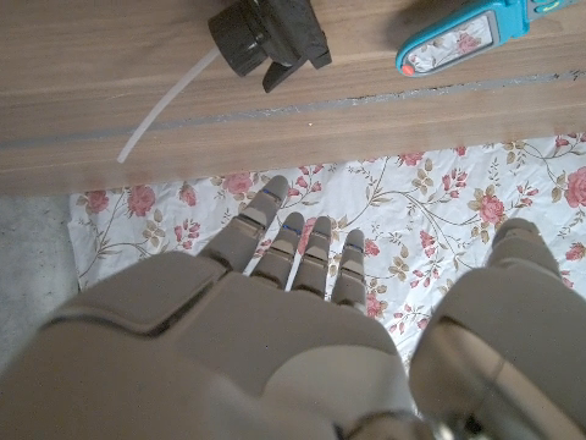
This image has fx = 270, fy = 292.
Operator: How far from point <340, 169> is point <40, 73>, in inches?
Robot: About 17.6 inches
Operator: please estimate depth for the phone at <463, 34>
I need it in inches.
Robot: About 6.4 inches
Operator: How far does the camera sit from point <420, 212>, in inches?
Robot: About 22.0 inches
Operator: What's the straight distance from the phone at <463, 34> over to point <79, 172>, in inches?
Robot: About 21.7 inches
Operator: What's the range from the camera to point <475, 86>, in inches?
Robot: About 11.3 inches
